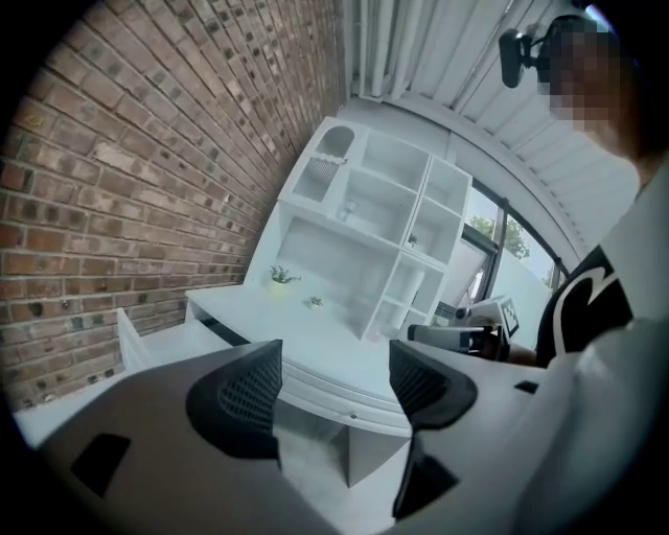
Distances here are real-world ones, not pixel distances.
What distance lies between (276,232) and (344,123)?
79.6 centimetres

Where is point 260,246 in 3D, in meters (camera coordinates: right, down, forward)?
(-0.411, -0.112, 0.805)

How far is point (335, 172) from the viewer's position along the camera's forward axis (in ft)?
2.523

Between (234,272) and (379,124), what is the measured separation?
1.681 m

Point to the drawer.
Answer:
[157,341]

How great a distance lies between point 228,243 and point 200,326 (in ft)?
1.422

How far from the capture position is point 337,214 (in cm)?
90.0

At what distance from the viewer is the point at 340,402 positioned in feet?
1.294

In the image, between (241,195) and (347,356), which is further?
(241,195)

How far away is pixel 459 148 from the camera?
1.122 metres

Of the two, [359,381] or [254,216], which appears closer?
[359,381]

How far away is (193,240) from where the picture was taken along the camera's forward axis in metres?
0.516

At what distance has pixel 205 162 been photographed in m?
0.412

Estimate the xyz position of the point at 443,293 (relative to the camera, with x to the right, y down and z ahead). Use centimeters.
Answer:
(110.6, 27.4, 143.9)

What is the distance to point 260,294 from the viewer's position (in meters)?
0.796

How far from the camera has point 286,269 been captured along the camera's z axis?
1.075 meters

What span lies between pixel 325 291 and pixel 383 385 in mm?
707

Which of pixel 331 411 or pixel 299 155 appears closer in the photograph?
pixel 331 411
